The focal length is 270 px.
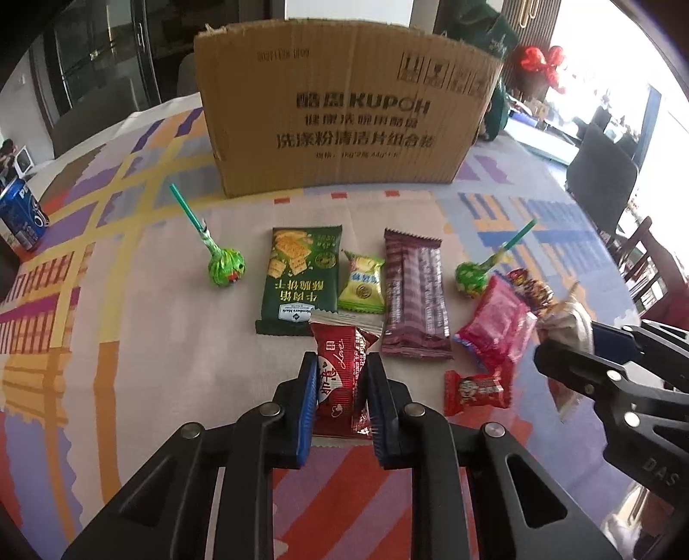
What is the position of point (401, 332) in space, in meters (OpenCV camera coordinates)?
(0.037, 0.024, 0.158)

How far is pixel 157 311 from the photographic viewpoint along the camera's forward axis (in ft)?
0.515

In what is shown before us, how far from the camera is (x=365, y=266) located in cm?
16.9

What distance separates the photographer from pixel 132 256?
0.586ft

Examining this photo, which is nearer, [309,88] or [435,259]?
[309,88]

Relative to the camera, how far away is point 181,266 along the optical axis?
0.579 ft

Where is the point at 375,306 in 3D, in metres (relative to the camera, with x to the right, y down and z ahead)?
(0.022, 0.008, 0.168)

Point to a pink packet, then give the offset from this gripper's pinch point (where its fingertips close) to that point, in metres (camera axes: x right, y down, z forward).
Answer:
(495, 332), offset (0.101, -0.009, 0.020)

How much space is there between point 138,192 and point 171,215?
8.8cm

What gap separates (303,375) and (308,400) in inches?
0.53

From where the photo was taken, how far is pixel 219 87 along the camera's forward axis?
0.396 ft

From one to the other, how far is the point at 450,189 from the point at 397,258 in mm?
130

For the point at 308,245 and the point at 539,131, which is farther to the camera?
the point at 539,131

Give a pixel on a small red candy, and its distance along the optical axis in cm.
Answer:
[474, 388], 13.4 cm

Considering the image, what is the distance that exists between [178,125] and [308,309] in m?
0.419

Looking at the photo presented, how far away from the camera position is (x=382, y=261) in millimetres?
182

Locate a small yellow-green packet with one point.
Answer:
[362,282]

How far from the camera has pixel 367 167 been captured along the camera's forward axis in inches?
8.53

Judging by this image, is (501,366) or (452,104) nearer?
(501,366)

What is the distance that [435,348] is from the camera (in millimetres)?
155

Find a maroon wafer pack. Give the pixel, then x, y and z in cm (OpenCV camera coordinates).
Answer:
(416, 297), at (4.9, 0.3, 16.8)

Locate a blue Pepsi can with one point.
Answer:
[22, 220]

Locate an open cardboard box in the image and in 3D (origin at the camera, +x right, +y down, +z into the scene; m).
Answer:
[345,116], at (0.003, -0.131, 0.166)
